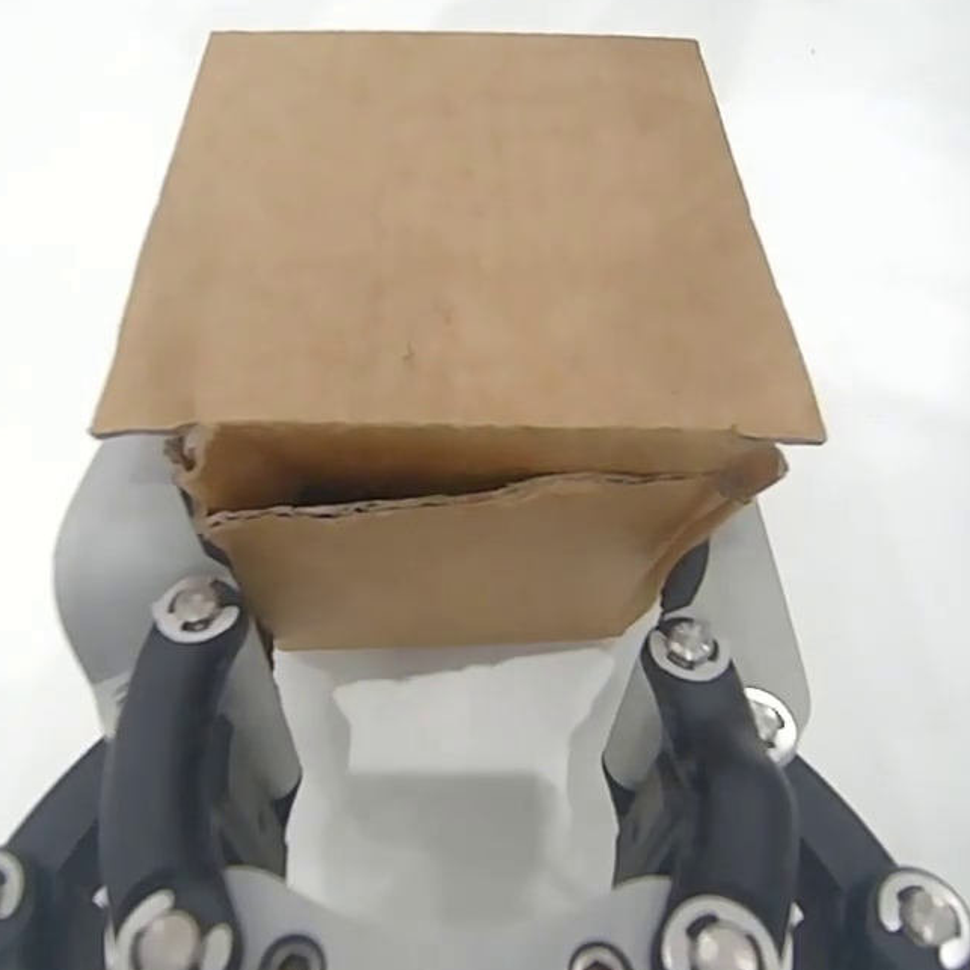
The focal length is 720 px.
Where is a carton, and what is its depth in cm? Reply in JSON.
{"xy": [453, 266], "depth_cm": 9.3}
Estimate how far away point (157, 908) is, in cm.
6.4
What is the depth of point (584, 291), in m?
0.092
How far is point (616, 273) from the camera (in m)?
0.094
